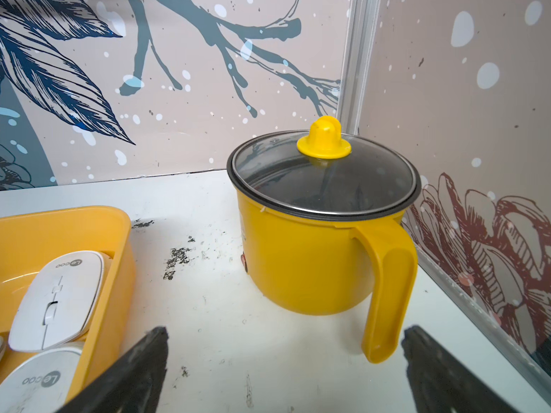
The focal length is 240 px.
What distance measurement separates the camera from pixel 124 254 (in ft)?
0.71

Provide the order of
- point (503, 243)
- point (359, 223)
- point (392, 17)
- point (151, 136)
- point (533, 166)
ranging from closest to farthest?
point (359, 223) < point (533, 166) < point (503, 243) < point (392, 17) < point (151, 136)

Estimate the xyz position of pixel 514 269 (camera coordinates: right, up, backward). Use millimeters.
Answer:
(253, -62, -241)

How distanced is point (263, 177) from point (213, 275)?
0.14 metres

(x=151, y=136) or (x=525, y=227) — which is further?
(x=151, y=136)

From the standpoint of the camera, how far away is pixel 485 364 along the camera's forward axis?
0.644 ft

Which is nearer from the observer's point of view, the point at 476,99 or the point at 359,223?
the point at 359,223

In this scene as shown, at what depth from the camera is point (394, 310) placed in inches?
6.27

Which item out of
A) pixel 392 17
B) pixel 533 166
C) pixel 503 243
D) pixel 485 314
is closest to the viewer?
pixel 533 166

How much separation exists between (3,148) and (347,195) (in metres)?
0.57

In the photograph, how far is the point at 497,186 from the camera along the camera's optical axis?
24.2 centimetres

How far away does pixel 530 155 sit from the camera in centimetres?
20.9

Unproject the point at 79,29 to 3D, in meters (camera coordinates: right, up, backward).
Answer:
(-0.299, 0.252, -0.373)

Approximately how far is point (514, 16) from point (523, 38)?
2.3 centimetres

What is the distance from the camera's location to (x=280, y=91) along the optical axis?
1.574 feet

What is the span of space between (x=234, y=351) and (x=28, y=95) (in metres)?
0.49

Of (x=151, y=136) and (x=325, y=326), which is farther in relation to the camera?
(x=151, y=136)

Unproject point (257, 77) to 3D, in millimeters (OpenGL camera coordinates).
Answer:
(-34, 232, -459)

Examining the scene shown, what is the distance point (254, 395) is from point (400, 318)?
0.12 metres

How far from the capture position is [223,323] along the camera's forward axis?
0.23 meters

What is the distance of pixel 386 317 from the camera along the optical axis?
0.16 metres

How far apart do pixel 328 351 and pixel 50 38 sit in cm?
54.8

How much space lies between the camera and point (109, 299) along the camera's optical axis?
17.2 centimetres
